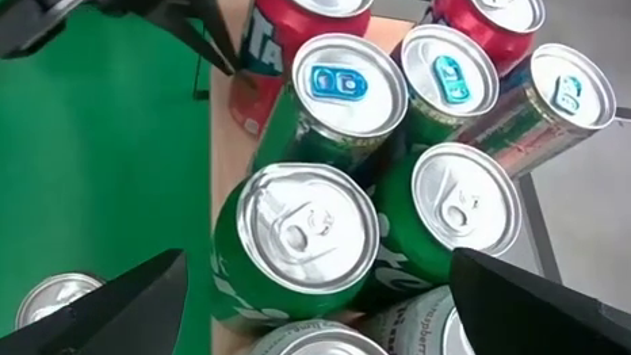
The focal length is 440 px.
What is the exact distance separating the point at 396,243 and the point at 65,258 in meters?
0.315

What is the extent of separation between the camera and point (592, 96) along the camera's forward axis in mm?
236

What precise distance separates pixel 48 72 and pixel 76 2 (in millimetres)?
264

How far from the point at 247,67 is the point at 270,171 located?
4.71 inches

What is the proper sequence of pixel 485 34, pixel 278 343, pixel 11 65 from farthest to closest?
pixel 11 65 > pixel 485 34 > pixel 278 343

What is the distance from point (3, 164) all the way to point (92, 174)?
0.255 ft

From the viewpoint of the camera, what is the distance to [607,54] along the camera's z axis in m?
2.276

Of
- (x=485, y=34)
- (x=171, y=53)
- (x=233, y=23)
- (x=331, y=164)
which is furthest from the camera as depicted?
(x=171, y=53)

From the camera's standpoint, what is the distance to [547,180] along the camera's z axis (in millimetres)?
1795

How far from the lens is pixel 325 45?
0.630ft

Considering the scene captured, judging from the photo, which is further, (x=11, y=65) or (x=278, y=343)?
(x=11, y=65)

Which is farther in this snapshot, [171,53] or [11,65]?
[171,53]

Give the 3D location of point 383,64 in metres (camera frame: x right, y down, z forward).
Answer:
(0.030, -0.049, 0.197)

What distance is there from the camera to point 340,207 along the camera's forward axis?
17.1cm

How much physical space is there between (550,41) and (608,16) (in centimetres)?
51.4

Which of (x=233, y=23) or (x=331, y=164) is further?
(x=233, y=23)

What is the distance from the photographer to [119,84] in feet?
1.501

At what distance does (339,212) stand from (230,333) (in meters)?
0.127

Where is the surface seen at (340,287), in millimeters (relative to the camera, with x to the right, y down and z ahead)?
(9, 40, 160)

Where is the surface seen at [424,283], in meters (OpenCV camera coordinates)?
(0.048, 0.048, 0.198)

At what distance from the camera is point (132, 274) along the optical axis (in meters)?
0.085

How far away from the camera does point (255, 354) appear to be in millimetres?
153

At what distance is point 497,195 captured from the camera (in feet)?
0.660
